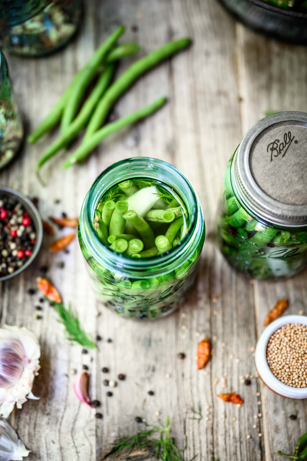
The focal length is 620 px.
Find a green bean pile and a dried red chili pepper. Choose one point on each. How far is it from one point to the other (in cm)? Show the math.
Green bean pile: at (99, 98), depth: about 51.0 cm
Dried red chili pepper: at (203, 353), depth: about 46.5 cm
Difference in the image plane: about 21.7 cm
Depth difference = 51.0 - 46.5 = 4.5 cm
Total distance = sqrt(difference in the image plane^2 + depth difference^2) = sqrt(21.7^2 + 4.5^2) = 22.2 cm
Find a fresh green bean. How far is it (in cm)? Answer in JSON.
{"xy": [87, 79], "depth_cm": 50.3}
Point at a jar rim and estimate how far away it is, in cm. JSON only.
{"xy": [123, 259], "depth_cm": 38.0}
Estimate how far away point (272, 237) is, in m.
0.410
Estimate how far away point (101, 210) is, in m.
0.410
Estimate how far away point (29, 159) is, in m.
0.509
